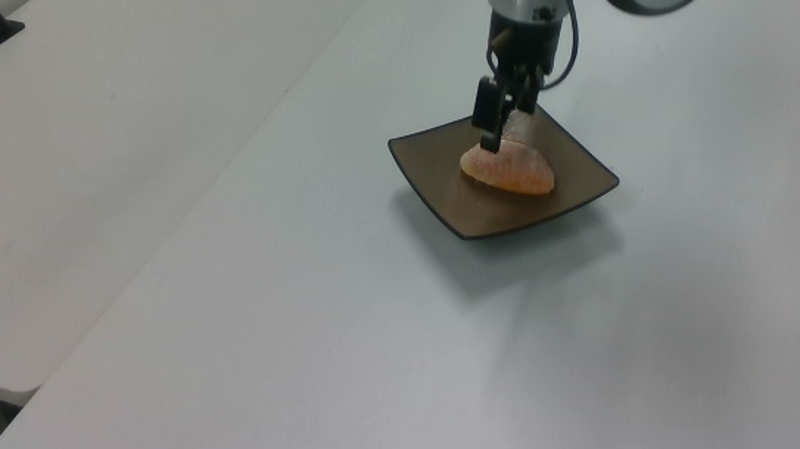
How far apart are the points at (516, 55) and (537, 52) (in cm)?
2.1
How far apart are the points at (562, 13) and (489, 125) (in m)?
0.139
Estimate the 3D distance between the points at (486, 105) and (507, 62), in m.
0.050
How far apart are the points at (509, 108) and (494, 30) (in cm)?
8.7
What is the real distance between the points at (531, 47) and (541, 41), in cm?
1.2
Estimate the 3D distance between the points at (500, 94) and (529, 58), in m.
0.049
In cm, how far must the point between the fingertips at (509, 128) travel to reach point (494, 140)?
5.7
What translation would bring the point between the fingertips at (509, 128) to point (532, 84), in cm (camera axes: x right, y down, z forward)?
2.8, -5.1, 0.5
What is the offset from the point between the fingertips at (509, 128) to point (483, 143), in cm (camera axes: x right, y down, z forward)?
-3.3, 1.6, -4.6
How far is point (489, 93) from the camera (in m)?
0.932
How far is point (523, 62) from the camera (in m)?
0.933
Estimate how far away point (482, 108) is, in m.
0.944
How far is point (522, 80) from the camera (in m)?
0.962
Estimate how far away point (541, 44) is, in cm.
92.2
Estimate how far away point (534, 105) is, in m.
1.054
